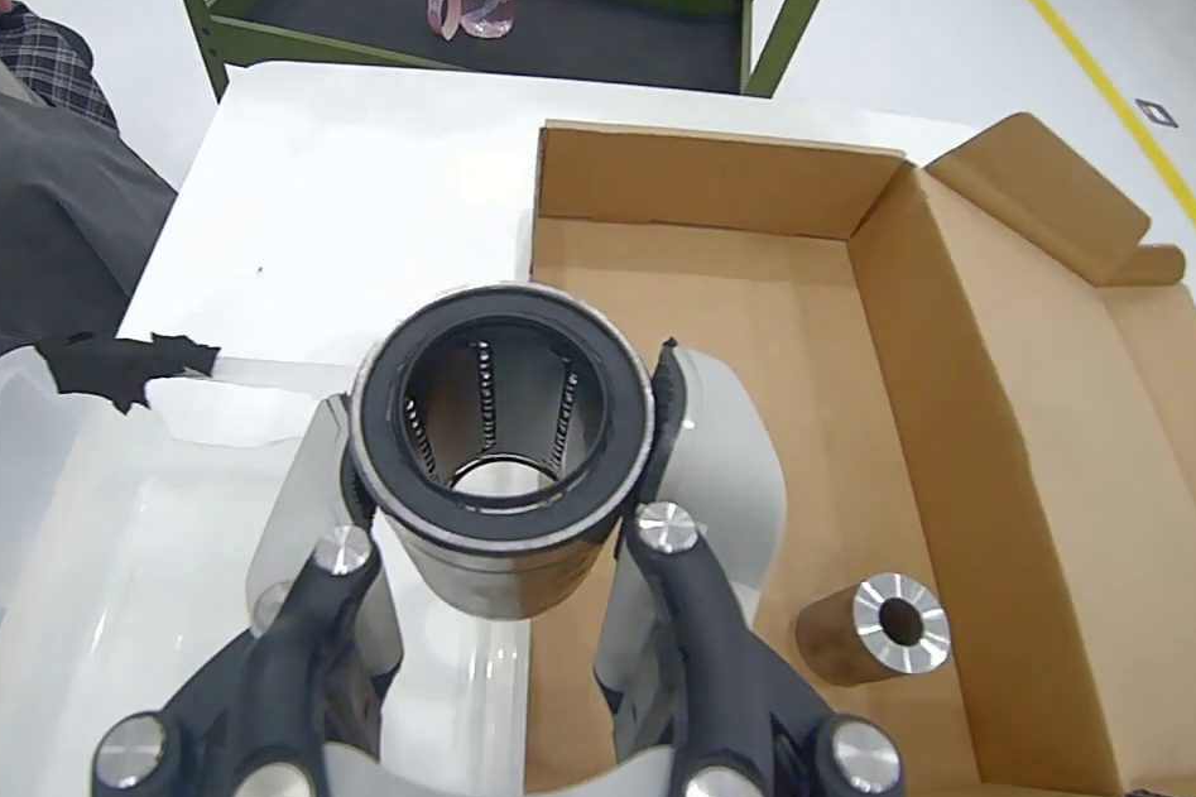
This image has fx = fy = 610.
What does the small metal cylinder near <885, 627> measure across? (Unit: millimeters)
37 millimeters, roughly.
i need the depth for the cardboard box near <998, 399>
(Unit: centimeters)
It's 26.2 centimeters away.
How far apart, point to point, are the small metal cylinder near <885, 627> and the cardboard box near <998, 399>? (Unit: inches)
It comes to 4.6 inches.
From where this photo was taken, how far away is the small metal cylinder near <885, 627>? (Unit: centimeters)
Roughly 23.6 centimeters from the viewpoint.
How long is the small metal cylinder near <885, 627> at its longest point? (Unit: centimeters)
6.0 centimeters.
